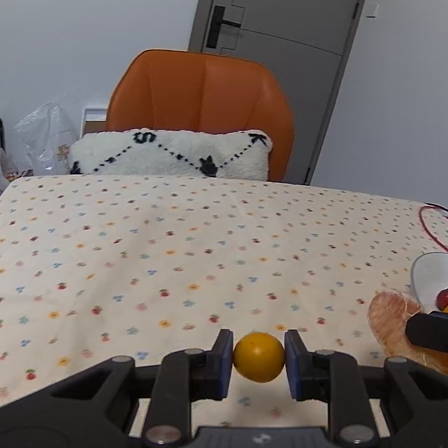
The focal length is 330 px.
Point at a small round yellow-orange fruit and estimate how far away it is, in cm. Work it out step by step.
Location: (258, 354)
Edge pixels: (251, 380), (266, 333)
Apparent size = sqrt((266 - 251)**2 + (380 - 333)**2) = 49 px
True size ~ 2.1 cm
Distance = focal length * true size / apparent size = 330 * 2.1 / 49 = 14.1 cm
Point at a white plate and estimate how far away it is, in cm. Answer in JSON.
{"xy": [434, 272], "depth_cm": 32.2}
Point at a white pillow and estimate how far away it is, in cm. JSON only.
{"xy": [137, 151], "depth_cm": 62.4}
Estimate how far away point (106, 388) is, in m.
0.078
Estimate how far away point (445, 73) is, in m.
1.005
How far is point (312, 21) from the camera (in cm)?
143.9
